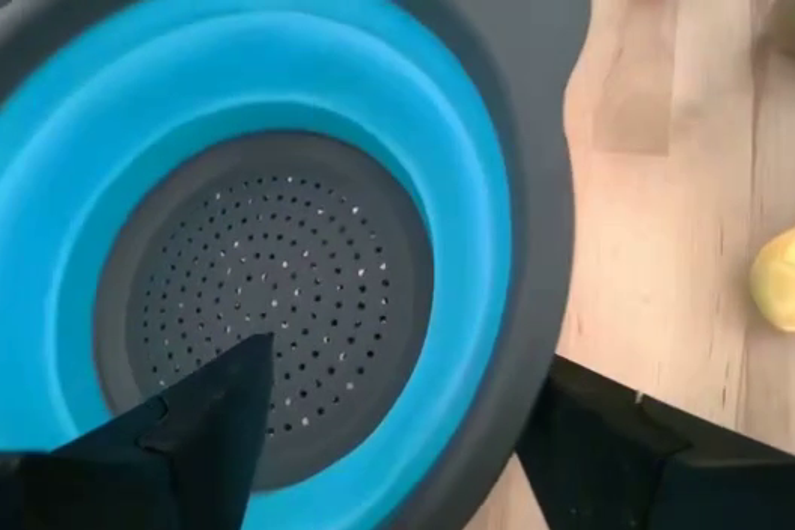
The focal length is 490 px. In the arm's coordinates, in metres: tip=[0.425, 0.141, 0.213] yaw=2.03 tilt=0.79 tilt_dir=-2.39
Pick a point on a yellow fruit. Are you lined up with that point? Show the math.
Yellow fruit: at (783, 277)
Going straight down, the gripper lands at: (455, 437)
Error right in the image ≈ 0.176 m
Error up in the image ≈ 0.072 m
Image right, in the arm's axes = (cos(yaw), sin(yaw)) = (cos(2.03), sin(2.03)) = (-0.443, 0.896)
Image up, in the arm's axes = (-sin(yaw), cos(yaw)) = (-0.896, -0.443)
Move = error right × image right + error up × image up = 0.176 × (-0.443, 0.896) + 0.072 × (-0.896, -0.443) = (-0.142, 0.126) m
New position = tip + move = (0.425, 0.141) + (-0.142, 0.126) = (0.283, 0.267) m
Distance to move = √((-0.142)² + 0.126²) = 0.190 m
Lined up (within 0.02 m)? 0.190 ≥ 0.02, so no
